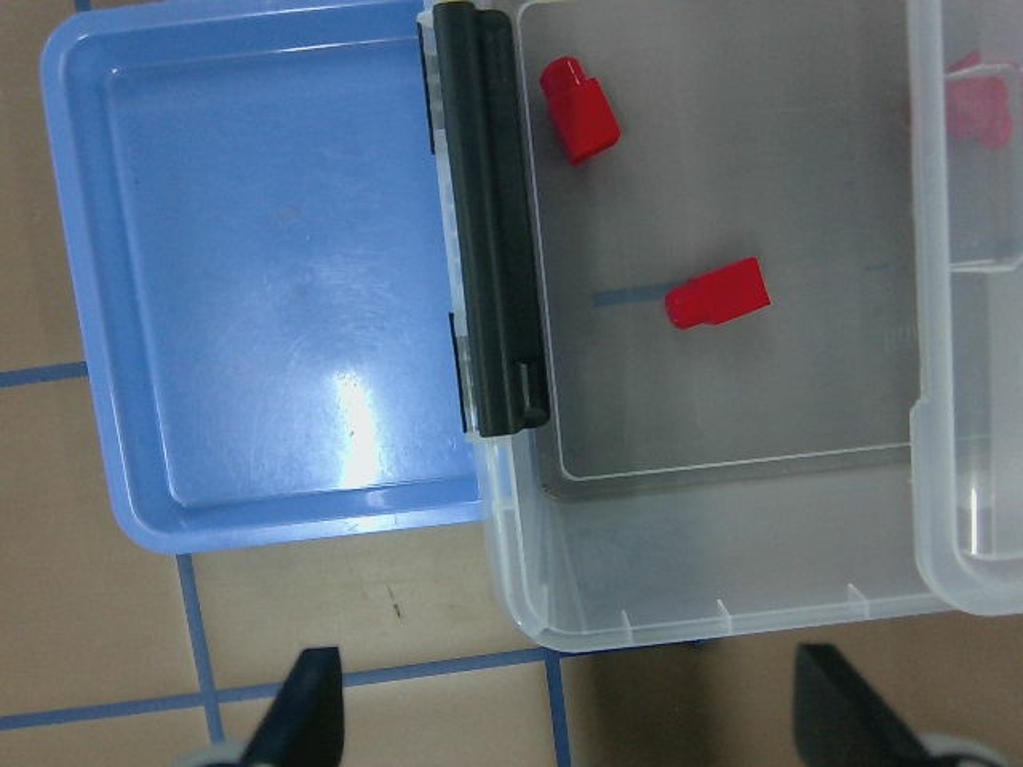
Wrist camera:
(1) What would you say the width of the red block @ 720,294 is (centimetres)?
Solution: About 3.1 cm, judging by the image.
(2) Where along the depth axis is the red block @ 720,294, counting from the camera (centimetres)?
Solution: I'd say 44.7 cm.
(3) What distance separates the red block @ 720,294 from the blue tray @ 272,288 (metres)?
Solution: 0.283 m
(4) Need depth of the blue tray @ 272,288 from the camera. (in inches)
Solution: Roughly 18.8 in.
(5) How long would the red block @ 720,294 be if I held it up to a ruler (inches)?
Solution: I'd say 2.3 in.
